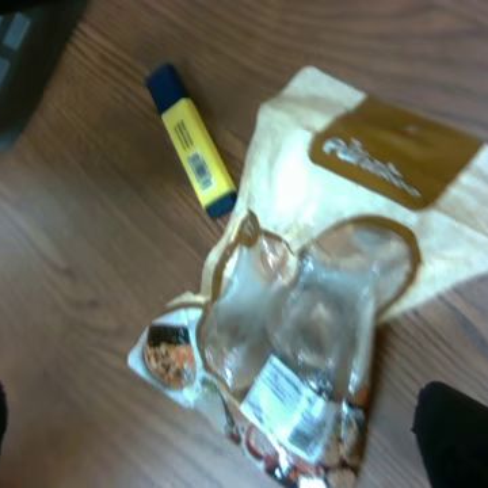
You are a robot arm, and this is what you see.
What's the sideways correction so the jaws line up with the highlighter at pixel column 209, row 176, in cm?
left 0.4

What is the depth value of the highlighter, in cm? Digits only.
28.4

